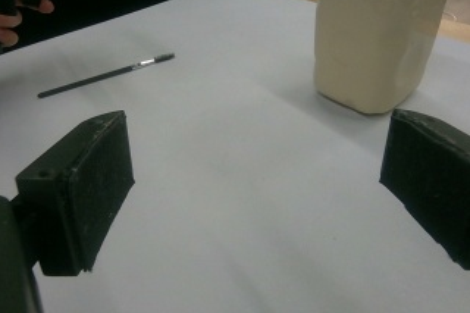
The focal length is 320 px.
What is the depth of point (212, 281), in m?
0.189
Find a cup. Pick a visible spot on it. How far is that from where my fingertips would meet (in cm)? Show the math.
Where the fingertips would meet: pixel (259, 161), depth ≈ 11.2 cm
Cup: pixel (378, 33), depth ≈ 23.3 cm
Ahead = object depth - fingertip depth = 23.3 - 11.2 = 12.1 cm
Right of the fingertips ≈ 9.7 cm
Down from the fingertips ≈ -8.5 cm
Distance = √(ahead² + right² + down²) = √(12.1² + 9.7² + (-8.5)²) = 17.7 cm
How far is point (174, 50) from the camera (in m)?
0.439
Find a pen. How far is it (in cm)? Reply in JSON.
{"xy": [99, 78], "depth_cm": 40.1}
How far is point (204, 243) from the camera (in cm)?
20.9
